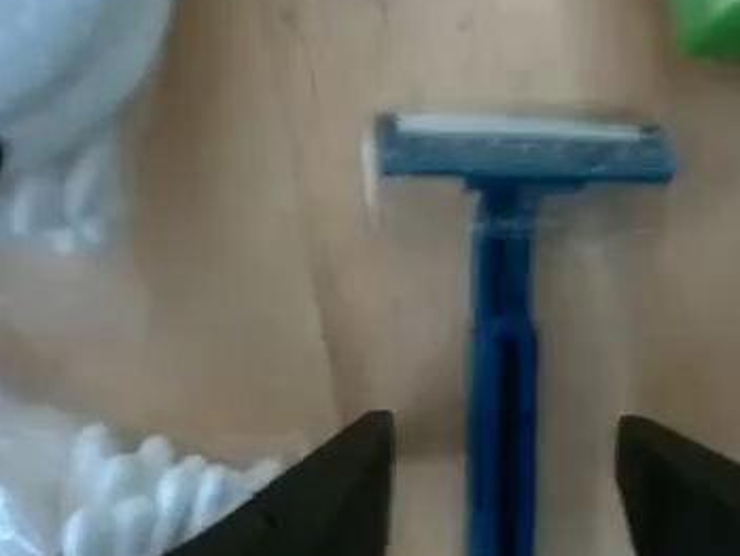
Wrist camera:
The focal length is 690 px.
- the blue razor at pixel (499, 359) z distance from camera: 11 centimetres
